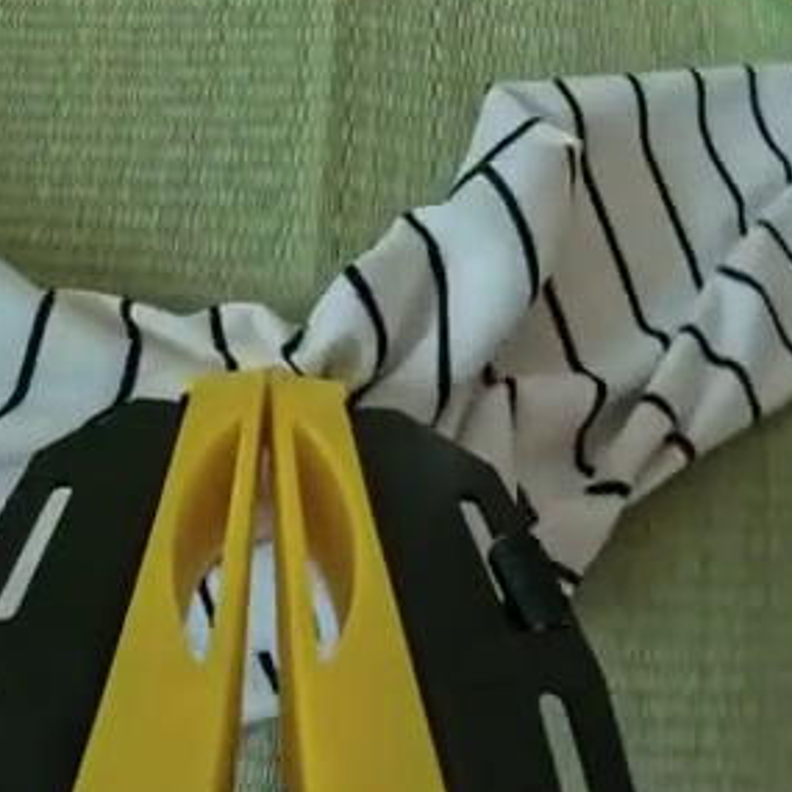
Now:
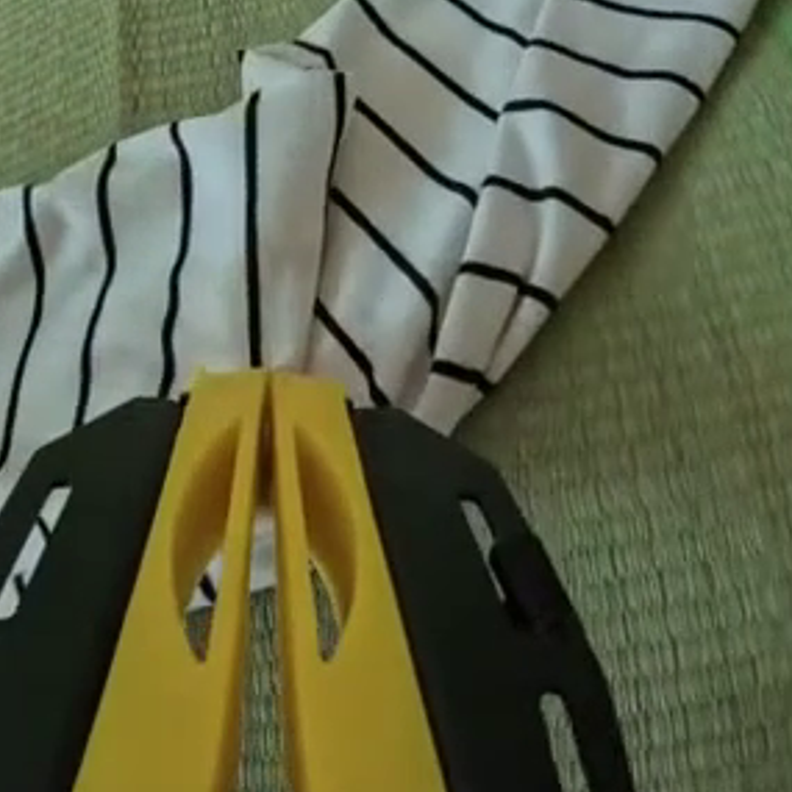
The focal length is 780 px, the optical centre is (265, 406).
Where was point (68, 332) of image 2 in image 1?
hidden
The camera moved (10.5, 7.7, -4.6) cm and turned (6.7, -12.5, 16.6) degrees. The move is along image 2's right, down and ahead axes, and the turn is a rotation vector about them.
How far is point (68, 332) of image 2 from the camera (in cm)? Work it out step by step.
Match in image 1: hidden, so can't triangulate
Depth by eye: about 24.2 cm
